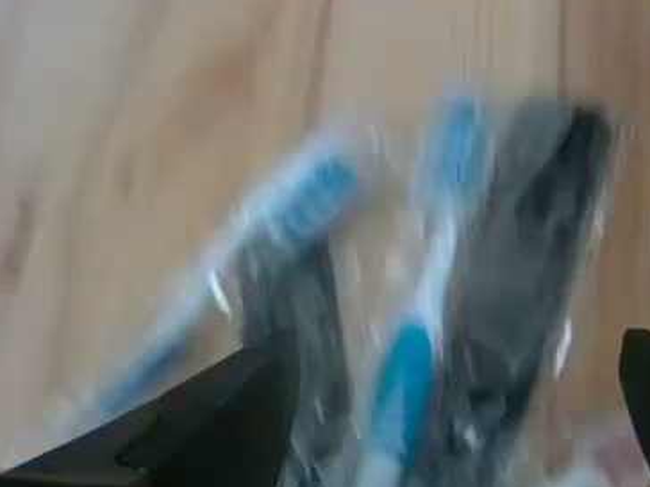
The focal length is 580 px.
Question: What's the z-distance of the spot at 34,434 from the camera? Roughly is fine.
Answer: Approximately 19 centimeters.

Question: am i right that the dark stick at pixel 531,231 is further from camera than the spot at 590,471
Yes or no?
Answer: Yes.

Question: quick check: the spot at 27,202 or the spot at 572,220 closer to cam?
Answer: The spot at 572,220.

